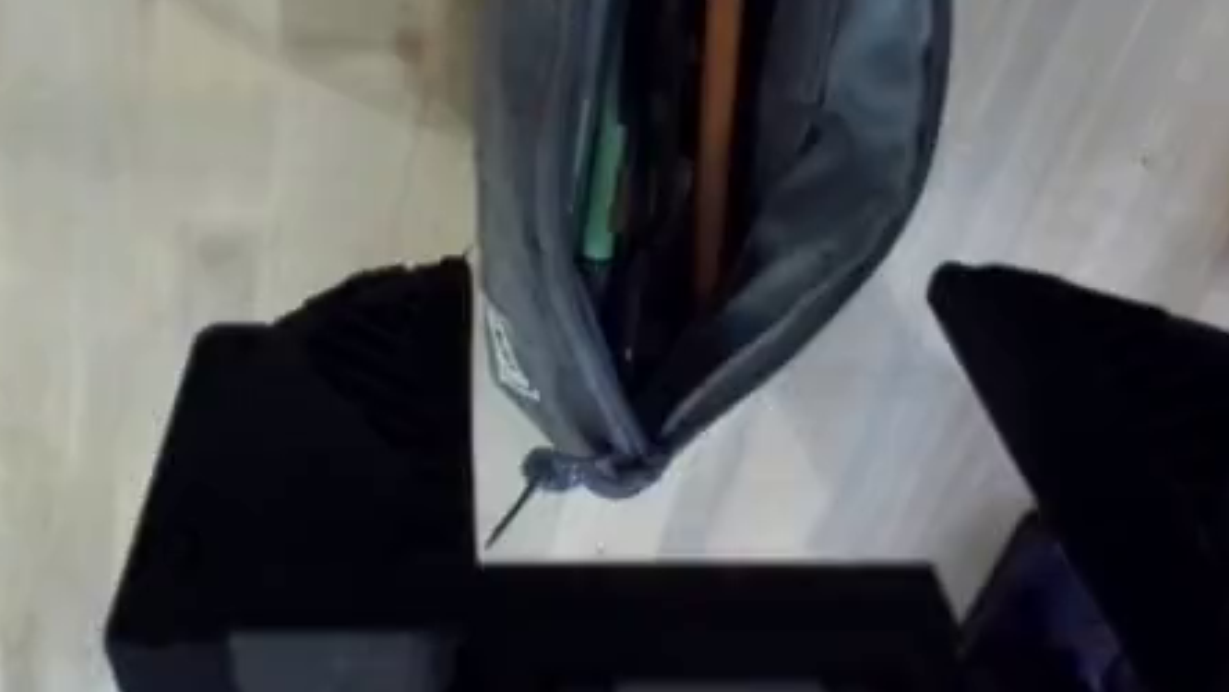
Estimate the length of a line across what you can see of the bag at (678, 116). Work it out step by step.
True size ≈ 13.9 cm
Endpoints: (476, 112), (938, 123)
Apparent size = sqrt((938 - 476)^2 + (123 - 112)^2) = 462 px
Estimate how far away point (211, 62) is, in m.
0.33
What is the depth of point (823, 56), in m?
0.27
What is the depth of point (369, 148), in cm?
34.7
